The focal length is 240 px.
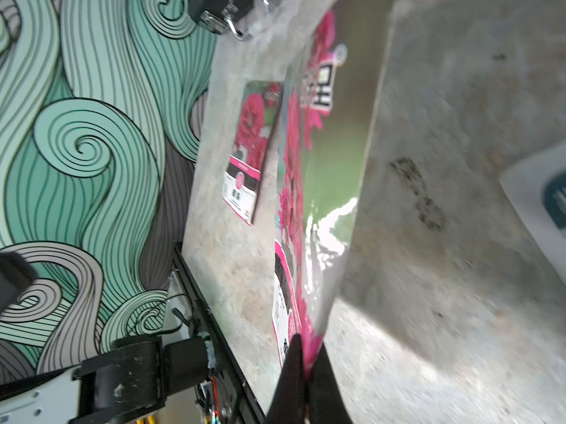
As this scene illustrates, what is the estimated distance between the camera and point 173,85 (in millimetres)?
519

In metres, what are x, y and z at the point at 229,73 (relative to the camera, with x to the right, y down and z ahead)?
(-0.092, -0.226, 0.423)

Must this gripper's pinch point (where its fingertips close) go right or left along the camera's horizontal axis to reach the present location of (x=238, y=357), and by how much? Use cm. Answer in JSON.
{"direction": "left", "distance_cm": 6.7}

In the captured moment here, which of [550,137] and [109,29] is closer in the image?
[550,137]

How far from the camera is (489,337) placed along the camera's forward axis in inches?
4.66

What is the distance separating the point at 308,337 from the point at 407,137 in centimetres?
14.5

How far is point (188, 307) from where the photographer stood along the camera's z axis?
0.486 metres

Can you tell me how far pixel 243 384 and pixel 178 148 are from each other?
45.8 centimetres

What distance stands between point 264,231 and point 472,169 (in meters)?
0.218

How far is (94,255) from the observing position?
21.51 inches

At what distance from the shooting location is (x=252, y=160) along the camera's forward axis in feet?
1.064

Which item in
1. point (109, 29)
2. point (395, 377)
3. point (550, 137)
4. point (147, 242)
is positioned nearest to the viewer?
point (550, 137)

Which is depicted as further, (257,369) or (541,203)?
(257,369)

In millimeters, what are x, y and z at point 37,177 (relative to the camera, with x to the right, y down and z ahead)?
(-436, -57, 464)

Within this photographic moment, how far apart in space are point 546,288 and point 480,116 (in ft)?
0.292

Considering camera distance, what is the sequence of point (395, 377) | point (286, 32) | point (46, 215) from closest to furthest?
point (395, 377) → point (286, 32) → point (46, 215)

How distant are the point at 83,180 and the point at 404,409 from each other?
1.989ft

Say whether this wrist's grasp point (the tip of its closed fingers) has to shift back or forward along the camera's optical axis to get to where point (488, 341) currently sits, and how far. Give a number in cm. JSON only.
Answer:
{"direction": "forward", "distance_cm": 2.3}

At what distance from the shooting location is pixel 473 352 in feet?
0.405

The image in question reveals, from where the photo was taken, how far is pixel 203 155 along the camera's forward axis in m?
0.500

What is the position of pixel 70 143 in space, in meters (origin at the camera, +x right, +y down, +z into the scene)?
(-0.387, -0.118, 0.470)

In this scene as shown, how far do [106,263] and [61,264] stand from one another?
7.2 centimetres

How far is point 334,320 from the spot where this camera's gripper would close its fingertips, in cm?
11.9

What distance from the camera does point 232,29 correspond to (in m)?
0.362

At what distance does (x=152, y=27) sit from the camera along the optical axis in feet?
1.565

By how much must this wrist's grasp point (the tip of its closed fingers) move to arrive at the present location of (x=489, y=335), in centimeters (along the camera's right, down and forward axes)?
(10.1, 1.2, 2.3)
